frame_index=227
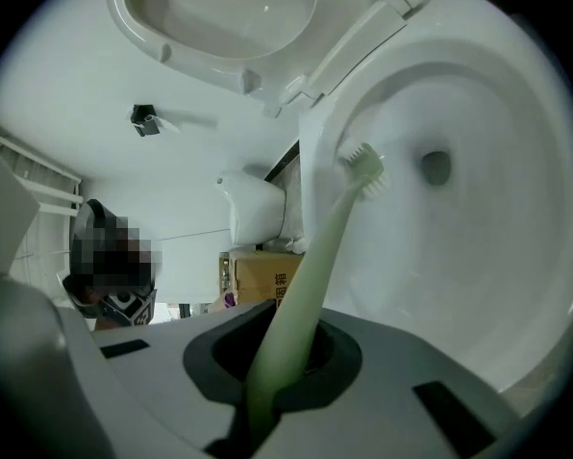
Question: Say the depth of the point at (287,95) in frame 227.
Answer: approx. 21.3 cm

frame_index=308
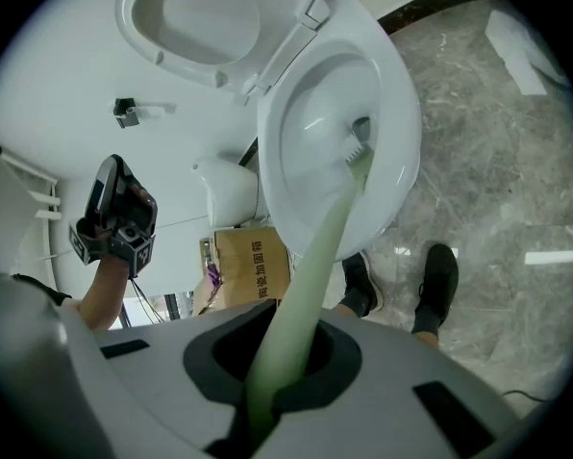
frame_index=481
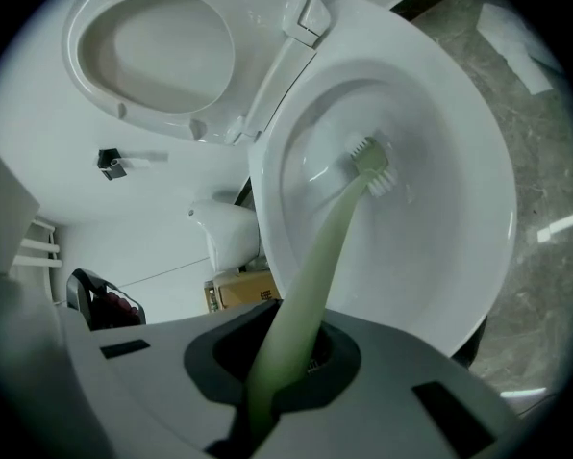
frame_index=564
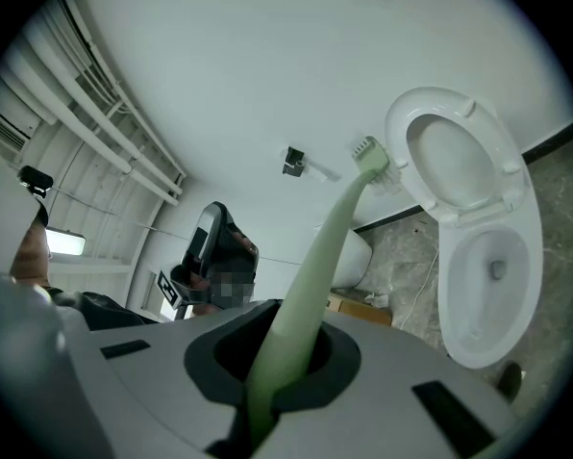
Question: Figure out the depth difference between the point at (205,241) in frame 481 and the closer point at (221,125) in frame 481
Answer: approx. 138.1 cm

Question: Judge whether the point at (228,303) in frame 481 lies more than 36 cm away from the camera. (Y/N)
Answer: Y

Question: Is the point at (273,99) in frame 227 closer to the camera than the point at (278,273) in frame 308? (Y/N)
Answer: Y

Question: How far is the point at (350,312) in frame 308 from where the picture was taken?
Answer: approx. 39.4 cm

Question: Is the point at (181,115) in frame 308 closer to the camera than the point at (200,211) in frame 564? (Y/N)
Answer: Y

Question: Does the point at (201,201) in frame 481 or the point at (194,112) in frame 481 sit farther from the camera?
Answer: the point at (201,201) in frame 481

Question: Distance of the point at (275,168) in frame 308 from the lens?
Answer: approx. 34.2 cm

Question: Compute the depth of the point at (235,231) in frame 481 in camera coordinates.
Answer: approx. 115.1 cm

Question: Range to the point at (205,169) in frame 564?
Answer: approx. 156.4 cm

